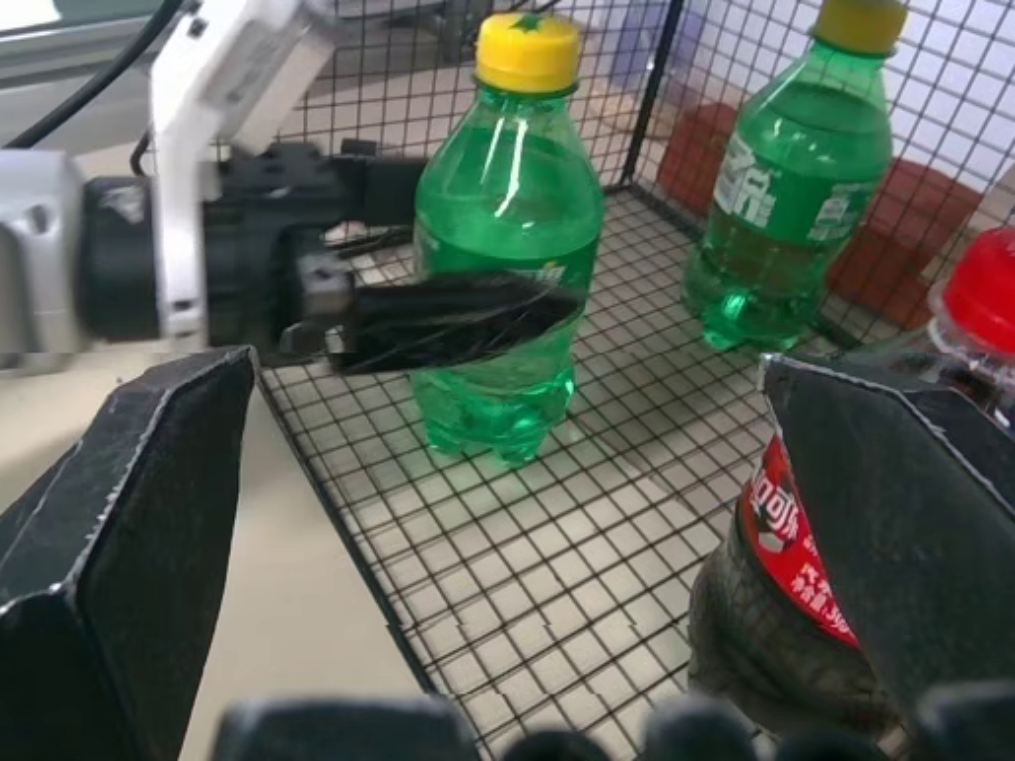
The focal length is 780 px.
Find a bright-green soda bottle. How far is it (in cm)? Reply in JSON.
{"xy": [807, 158], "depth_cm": 30.1}
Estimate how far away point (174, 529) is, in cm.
7.2
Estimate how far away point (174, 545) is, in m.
0.072
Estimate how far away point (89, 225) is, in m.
0.203
